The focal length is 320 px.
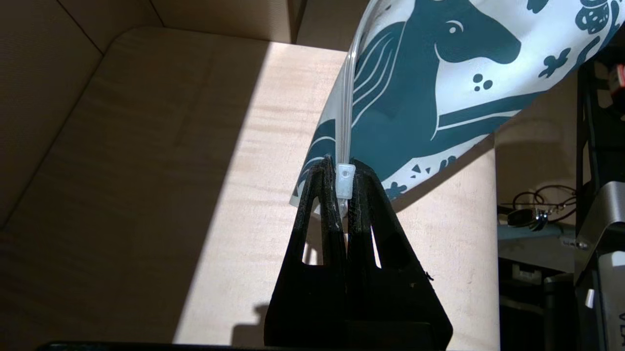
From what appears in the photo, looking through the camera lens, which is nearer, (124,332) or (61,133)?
(124,332)

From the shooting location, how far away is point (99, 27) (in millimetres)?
277

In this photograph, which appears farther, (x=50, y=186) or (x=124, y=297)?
(x=50, y=186)

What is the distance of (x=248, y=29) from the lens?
0.28 m

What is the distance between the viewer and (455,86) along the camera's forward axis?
5.48 inches

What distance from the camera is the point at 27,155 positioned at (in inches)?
9.25

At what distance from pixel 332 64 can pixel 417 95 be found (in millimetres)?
160

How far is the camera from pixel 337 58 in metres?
0.28

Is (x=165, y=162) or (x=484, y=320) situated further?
(x=165, y=162)

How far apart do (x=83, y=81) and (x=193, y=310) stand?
0.718 ft

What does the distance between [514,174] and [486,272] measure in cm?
99.6

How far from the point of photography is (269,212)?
0.751 feet

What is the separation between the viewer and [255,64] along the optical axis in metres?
0.28

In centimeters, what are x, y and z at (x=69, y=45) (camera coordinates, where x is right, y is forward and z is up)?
(-19.8, 25.4, 10.6)

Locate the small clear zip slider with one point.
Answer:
[345, 181]

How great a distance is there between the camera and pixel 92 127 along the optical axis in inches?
10.18

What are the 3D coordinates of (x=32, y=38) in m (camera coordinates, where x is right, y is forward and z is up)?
(-0.202, 0.226, 0.099)

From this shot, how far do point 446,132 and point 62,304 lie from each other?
0.26 m
